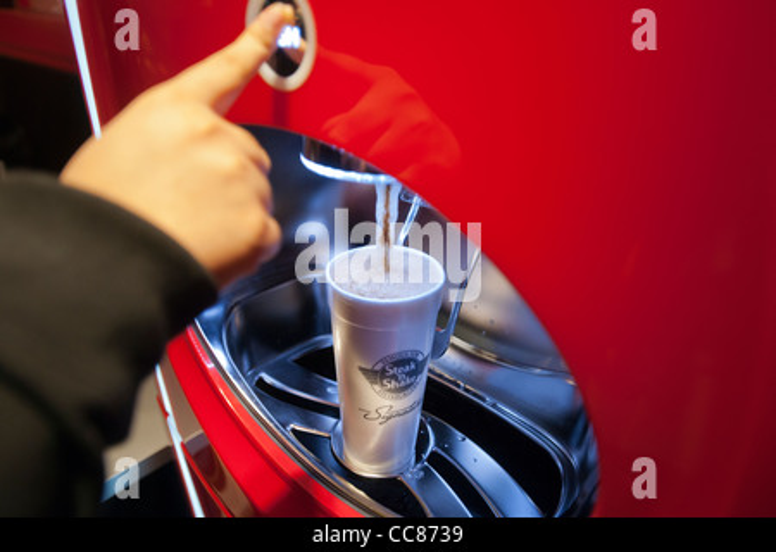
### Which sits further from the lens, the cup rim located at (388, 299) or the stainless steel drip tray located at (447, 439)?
the stainless steel drip tray

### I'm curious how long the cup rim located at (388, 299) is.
about 9 cm

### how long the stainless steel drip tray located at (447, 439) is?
about 38 cm

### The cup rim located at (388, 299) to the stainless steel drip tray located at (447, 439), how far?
about 19 cm

